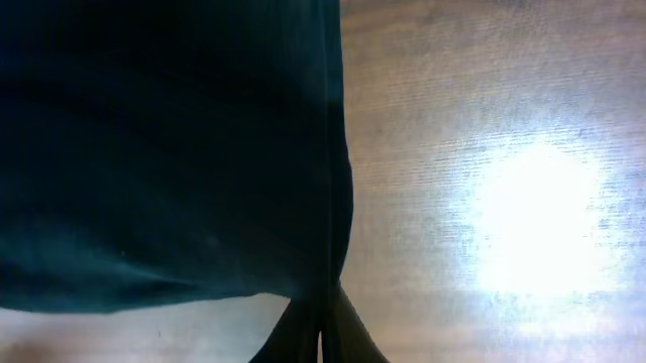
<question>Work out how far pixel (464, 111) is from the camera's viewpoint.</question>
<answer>Its depth is about 0.186 metres.</answer>
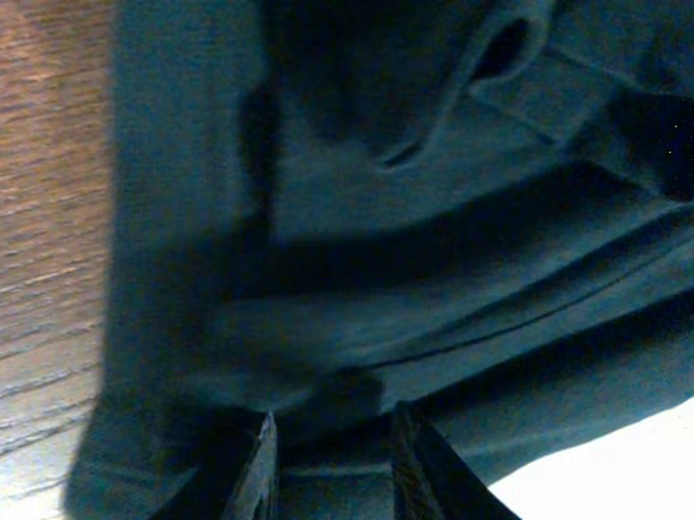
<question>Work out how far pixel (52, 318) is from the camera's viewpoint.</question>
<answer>Its depth is about 0.085 metres.</answer>
